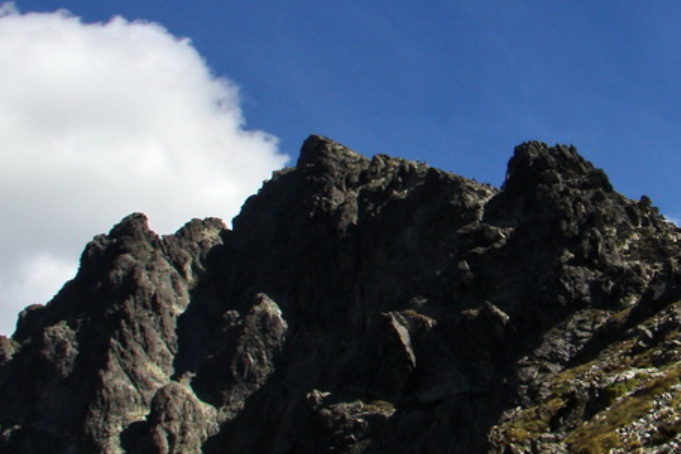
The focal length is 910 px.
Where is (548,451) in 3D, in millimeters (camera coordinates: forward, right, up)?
(31695, 7402, -8027)

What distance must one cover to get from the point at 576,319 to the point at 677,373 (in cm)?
3732

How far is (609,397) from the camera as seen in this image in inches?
1350

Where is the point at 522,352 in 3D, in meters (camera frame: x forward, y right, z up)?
(74.67, 15.26, -10.56)

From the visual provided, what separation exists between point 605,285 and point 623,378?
39220 millimetres

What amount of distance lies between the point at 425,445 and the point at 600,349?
77.6 feet

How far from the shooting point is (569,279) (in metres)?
75.2

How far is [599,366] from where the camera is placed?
45.0 m

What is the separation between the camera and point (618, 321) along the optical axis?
61561mm

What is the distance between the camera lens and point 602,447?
25.5 m

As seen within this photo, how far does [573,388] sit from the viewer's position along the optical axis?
41.0m

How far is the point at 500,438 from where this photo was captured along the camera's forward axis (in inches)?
1525

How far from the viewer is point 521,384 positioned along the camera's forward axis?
62.3m

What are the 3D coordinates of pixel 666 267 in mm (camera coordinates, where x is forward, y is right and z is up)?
(70727, 26327, -3305)

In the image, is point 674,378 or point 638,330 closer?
point 674,378

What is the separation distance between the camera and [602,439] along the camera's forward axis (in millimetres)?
26115

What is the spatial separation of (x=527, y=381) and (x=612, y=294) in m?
14.7

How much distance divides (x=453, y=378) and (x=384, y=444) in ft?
26.7

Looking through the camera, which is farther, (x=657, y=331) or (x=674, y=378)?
(x=657, y=331)

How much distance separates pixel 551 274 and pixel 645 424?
52537mm
